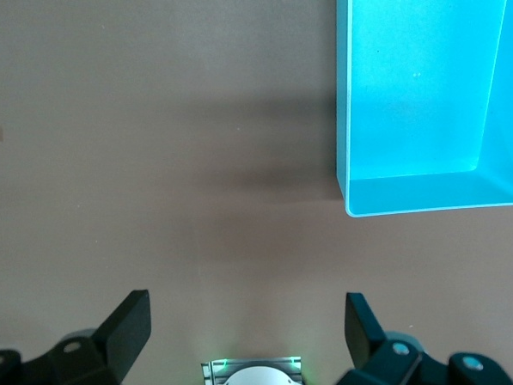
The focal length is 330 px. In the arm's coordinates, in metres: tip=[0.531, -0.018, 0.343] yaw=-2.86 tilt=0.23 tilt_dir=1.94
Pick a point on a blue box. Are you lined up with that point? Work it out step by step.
Blue box: pixel (441, 50)
Where the gripper would land: (257, 140)
Gap right in the image: about 0.253 m
Gap up in the image: about 0.123 m
Image right, in the arm's axes = (cos(yaw), sin(yaw)) = (cos(-2.86), sin(-2.86)) = (-0.961, -0.278)
Image up, in the arm's axes = (-sin(yaw), cos(yaw)) = (0.278, -0.961)
Move = gap right * image right + gap up * image up = 0.253 * (-0.961, -0.278) + 0.123 * (0.278, -0.961) = (-0.209, -0.189) m
Target = tip + move = (0.531, -0.018) + (-0.209, -0.189) = (0.322, -0.207) m
Distance to move = sqrt((-0.209)^2 + (-0.189)^2) = 0.282 m
Lined up (within 0.02 m)? 0.282 >= 0.02, so no
